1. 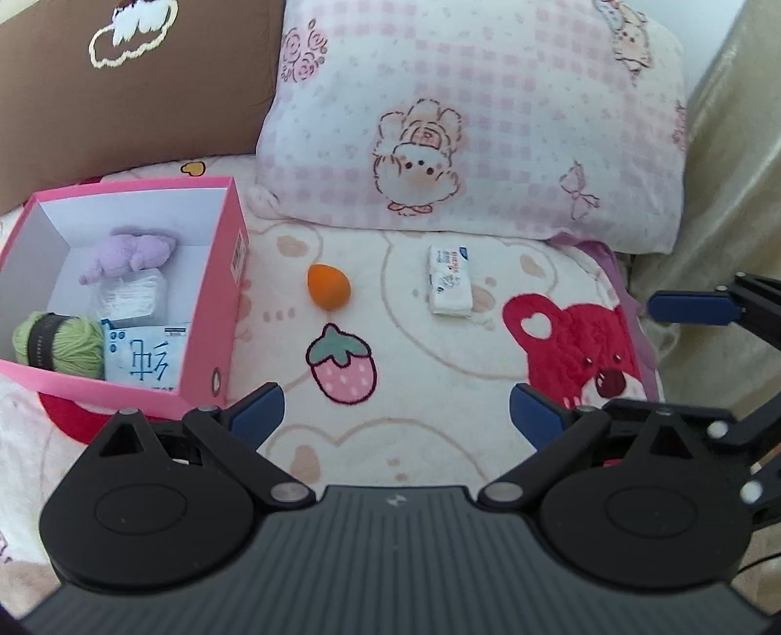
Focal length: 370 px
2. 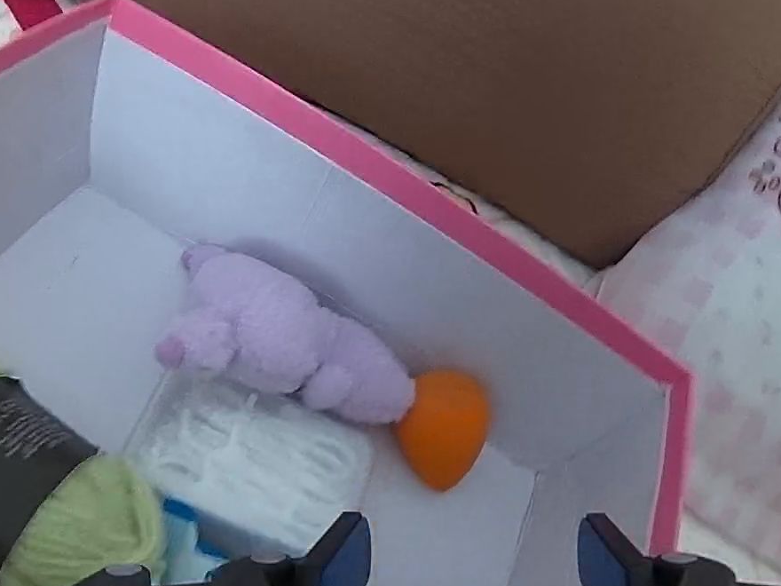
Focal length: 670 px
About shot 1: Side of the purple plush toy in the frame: left.
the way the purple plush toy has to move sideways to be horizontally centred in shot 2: right.
